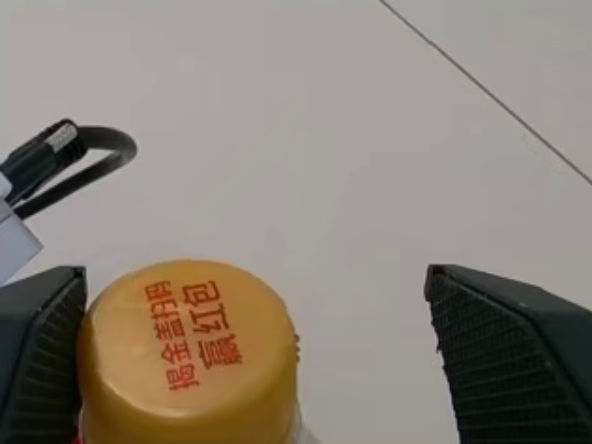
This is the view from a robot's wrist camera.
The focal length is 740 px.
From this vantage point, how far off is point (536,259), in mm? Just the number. 338
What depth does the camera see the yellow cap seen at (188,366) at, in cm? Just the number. 8.9
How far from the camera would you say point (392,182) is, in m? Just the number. 0.376
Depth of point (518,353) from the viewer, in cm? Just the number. 8.2
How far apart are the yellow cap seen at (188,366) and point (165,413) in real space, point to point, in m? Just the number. 0.007
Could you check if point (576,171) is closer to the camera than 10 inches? No
